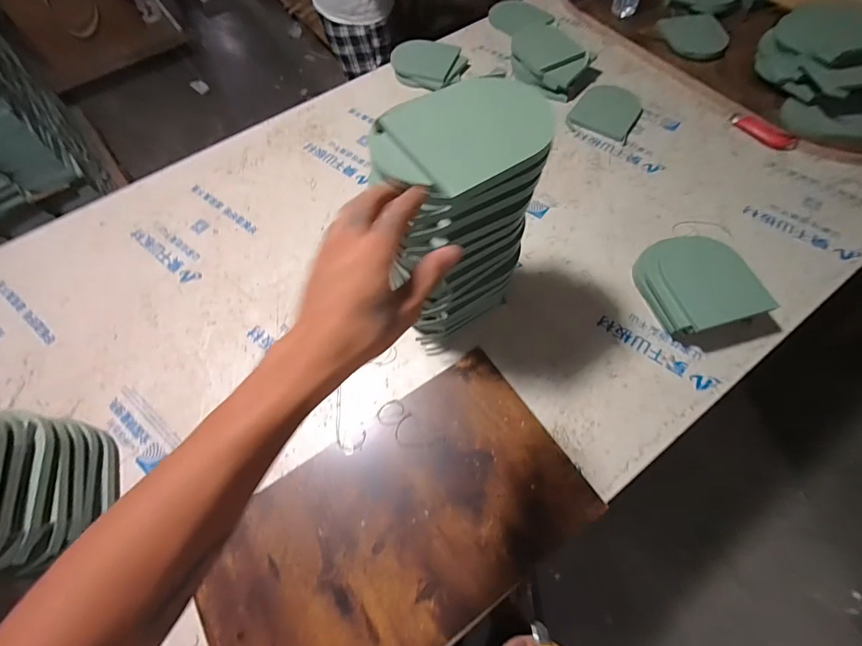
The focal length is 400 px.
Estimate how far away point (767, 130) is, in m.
0.927
